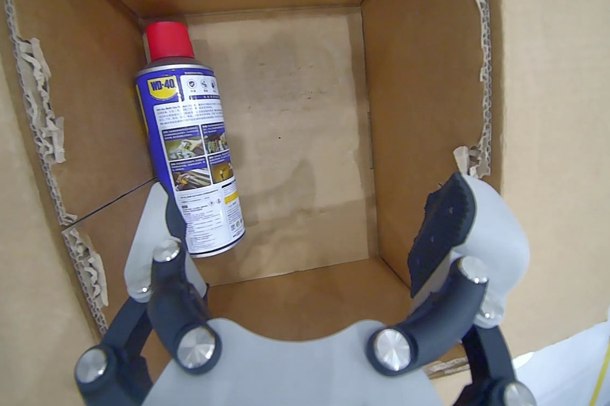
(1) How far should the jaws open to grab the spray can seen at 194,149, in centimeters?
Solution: That'd be about 6.0 cm.
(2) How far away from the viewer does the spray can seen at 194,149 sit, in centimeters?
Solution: Roughly 20.2 cm from the viewpoint.
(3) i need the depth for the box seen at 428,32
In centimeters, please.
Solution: That's 17.2 cm.
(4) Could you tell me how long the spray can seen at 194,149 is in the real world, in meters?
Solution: I'd say 0.193 m.
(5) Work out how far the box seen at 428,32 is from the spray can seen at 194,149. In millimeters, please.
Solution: It comes to 192 mm.
